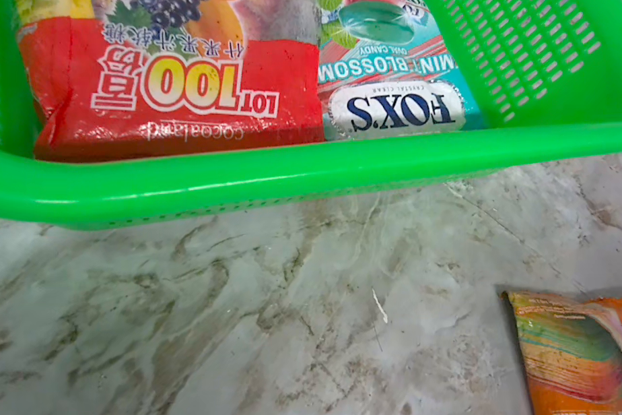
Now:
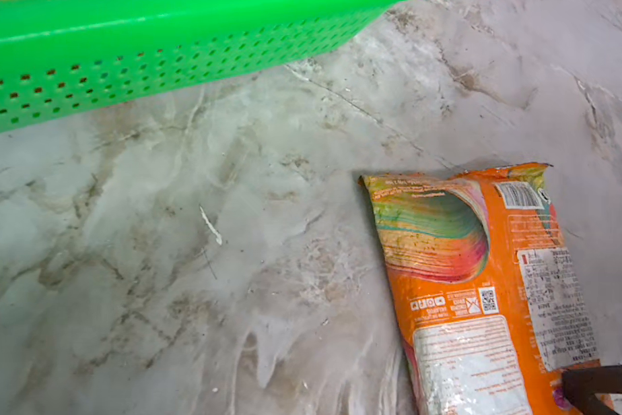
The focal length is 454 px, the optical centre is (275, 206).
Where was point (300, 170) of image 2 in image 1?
[452, 273]
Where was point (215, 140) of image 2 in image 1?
[386, 236]
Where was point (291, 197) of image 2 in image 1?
[444, 294]
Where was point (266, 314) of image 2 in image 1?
[420, 390]
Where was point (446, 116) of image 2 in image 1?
[583, 245]
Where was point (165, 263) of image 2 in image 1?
[344, 329]
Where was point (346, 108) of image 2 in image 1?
[492, 225]
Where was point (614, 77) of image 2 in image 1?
out of view
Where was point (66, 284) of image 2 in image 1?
[274, 330]
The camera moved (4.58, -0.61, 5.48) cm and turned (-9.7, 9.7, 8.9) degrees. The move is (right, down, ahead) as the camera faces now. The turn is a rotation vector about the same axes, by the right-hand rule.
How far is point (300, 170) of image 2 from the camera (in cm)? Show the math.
In image 1: (452, 273)
Lens distortion: small
With the camera's turn undone = (452, 273) rotated by (9.7, -9.7, -8.9) degrees = (369, 174)
Shift in x = 369 - 300 = 69 px
Pixels from centre = 369 - 275 = 94 px
Depth = (focal length * move right - pixels from centre * move ahead) / shift = (454 * 4.58 - 94 * 5.48) / 69 = (2079.32 - 515.12) / 69 = 1564.2 / 69 = 22.7 cm
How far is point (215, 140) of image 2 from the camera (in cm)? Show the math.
In image 1: (386, 236)
Lens distortion: small
With the camera's turn undone = (386, 236) rotated by (9.7, -9.7, -8.9) degrees = (305, 148)
Shift in x = 305 - 215 = 90 px
Pixels from centre = 305 - 275 = 30 px
Depth = (focal length * move right - pixels from centre * move ahead) / shift = (454 * 4.58 - 30 * 5.48) / 90 = (2079.32 - 164.4) / 90 = 1914.92 / 90 = 21.3 cm
